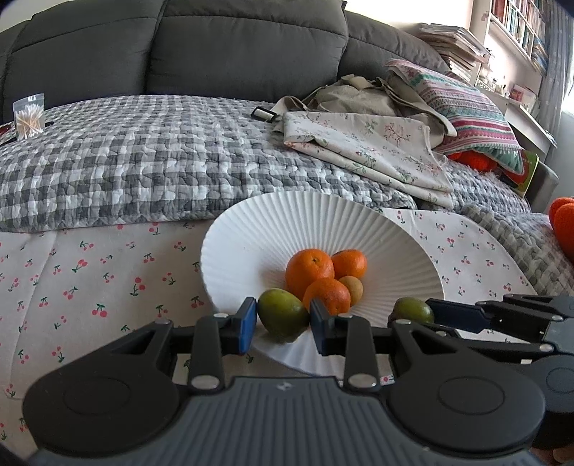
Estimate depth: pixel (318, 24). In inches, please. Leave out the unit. 24
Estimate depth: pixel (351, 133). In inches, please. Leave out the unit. 19
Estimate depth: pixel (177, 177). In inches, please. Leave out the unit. 11
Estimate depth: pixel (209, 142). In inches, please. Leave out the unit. 13
